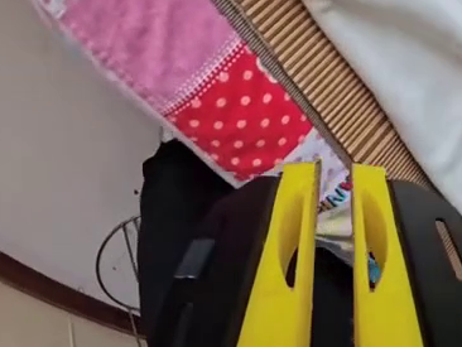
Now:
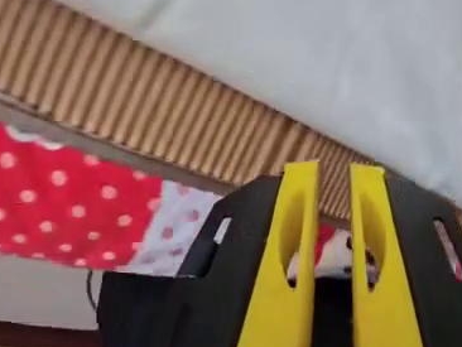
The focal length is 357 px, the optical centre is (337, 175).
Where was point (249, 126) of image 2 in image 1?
[363, 117]
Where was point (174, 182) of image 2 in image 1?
[317, 131]
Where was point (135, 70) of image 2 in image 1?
[328, 60]
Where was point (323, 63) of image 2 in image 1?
[411, 95]
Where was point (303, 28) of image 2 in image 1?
[408, 72]
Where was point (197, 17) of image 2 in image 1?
[367, 46]
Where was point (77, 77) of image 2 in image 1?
[302, 50]
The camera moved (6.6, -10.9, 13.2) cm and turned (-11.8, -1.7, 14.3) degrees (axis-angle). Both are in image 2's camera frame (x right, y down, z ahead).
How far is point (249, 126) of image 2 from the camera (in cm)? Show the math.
Same point in image 1: (363, 117)
Lens distortion: small
With the camera's turn undone = (363, 117) rotated by (11.8, 1.7, -14.3) degrees = (350, 32)
Shift in x = 350 - 249 = 101 px
Pixels from centre = 350 - 337 = 13 px
Depth = (focal length * move right - pixels from centre * move ahead) / shift = (357 * 6.6 - 13 * 13.2) / 101 = (2356.2 - 171.6) / 101 = 2184.6 / 101 = 21.6 cm
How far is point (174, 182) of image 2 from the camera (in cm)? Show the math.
Same point in image 1: (317, 131)
Lens distortion: too large to triangulate
Depth by eye ≈ 19.3 cm
